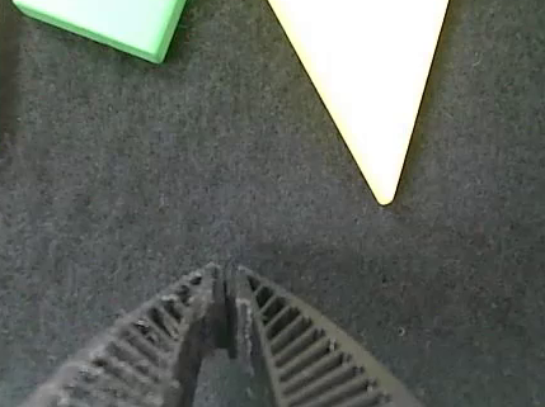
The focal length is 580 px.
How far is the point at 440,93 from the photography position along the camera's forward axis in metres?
0.142

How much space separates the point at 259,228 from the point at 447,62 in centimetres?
6.1

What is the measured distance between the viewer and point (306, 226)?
139 mm

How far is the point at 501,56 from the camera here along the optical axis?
143 millimetres

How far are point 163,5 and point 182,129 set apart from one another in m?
0.029

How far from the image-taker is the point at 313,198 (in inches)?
5.48

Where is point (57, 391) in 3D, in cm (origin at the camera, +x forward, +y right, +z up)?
(8.9, -3.3, -2.9)

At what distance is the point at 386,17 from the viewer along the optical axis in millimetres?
140

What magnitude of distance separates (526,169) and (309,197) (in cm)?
5.3

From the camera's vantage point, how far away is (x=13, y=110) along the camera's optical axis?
139 millimetres

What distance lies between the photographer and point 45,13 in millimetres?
132

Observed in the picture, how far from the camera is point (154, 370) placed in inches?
3.73

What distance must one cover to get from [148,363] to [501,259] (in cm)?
8.6

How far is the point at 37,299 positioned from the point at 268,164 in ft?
0.208

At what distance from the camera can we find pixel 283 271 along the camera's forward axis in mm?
136

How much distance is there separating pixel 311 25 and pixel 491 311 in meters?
0.079

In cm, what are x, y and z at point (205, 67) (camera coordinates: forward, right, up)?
(14.1, -1.6, 3.3)

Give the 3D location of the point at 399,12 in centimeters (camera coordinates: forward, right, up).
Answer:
(14.0, 3.0, 4.6)
